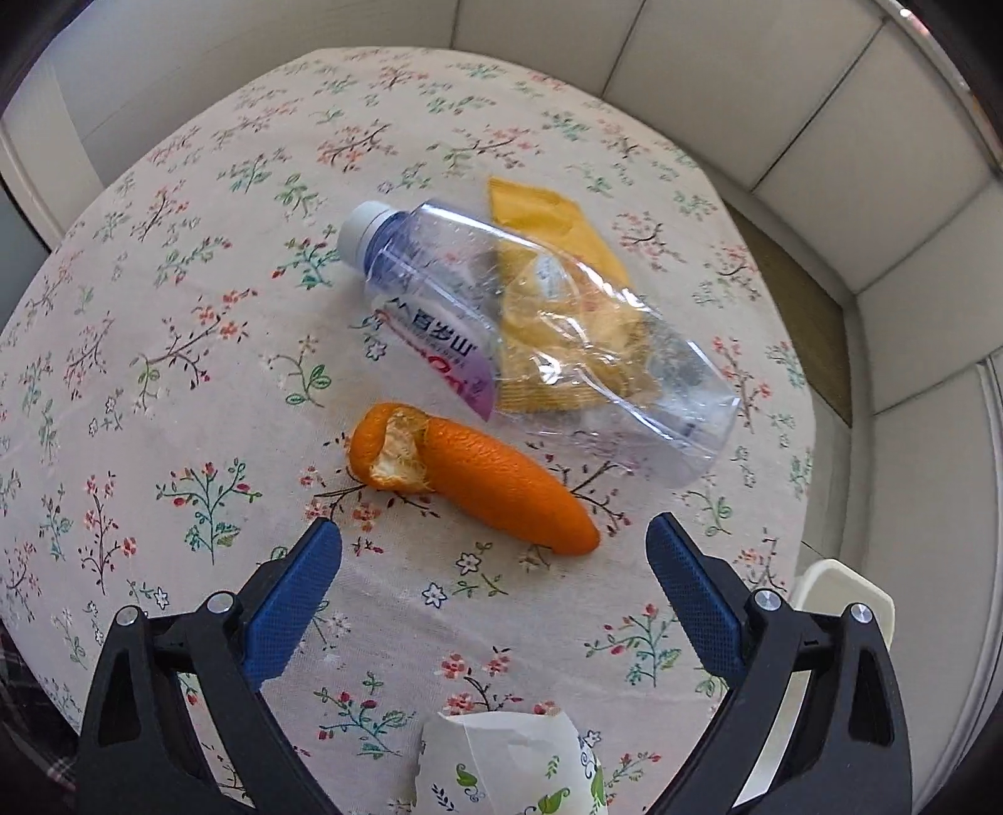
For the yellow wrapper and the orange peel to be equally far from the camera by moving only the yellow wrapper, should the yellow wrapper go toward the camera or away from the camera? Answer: toward the camera
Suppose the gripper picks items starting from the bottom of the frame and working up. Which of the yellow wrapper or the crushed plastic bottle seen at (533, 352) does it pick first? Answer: the crushed plastic bottle
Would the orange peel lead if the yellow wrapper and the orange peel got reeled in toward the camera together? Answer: yes
